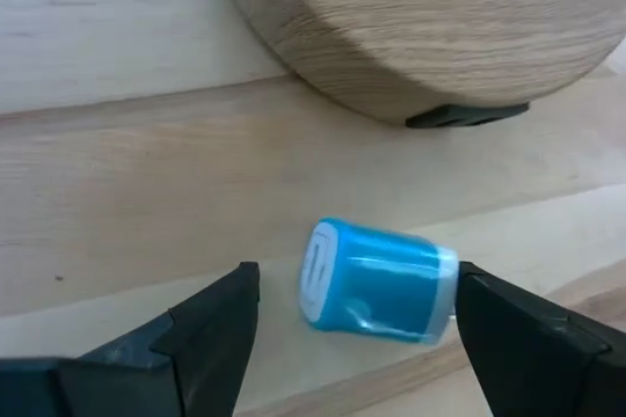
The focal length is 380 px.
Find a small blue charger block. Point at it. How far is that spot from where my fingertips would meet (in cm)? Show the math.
Where the fingertips would meet: pixel (357, 277), depth ≈ 11.0 cm
Small blue charger block: pixel (377, 294), depth ≈ 8.8 cm
Forward = object depth − fingertip depth = 8.8 − 11.0 = -2.2 cm
Right of the fingertips ≈ 0.3 cm
Down from the fingertips ≈ 0.0 cm
Total distance = √(forward² + right² + down²) = √((-2.2)² + 0.3² + 0.0²) = 2.2 cm
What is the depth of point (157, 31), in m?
0.10
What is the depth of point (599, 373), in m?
0.06
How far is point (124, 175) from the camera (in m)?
0.09
